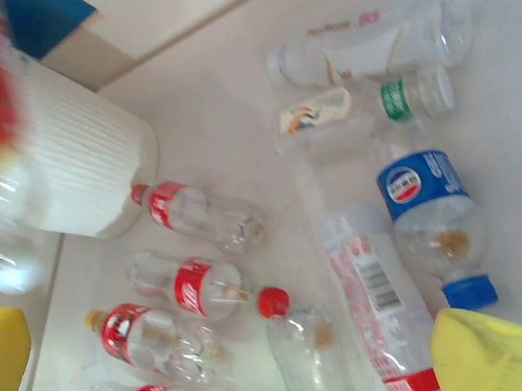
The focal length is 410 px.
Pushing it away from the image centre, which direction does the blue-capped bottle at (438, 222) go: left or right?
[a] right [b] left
a

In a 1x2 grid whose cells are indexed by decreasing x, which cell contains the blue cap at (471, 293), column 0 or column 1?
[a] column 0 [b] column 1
a

